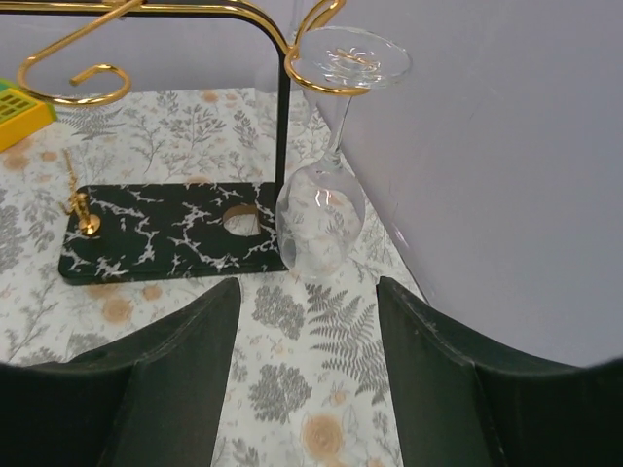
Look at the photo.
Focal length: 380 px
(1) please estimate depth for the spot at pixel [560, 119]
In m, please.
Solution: 0.31 m
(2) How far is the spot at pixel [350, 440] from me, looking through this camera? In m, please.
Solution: 0.37 m
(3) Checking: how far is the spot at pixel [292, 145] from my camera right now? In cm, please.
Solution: 63 cm
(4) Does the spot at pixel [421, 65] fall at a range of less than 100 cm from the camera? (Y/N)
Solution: Y
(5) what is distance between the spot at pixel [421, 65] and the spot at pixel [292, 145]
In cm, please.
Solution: 25 cm
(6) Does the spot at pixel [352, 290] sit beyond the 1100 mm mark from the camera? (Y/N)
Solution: N
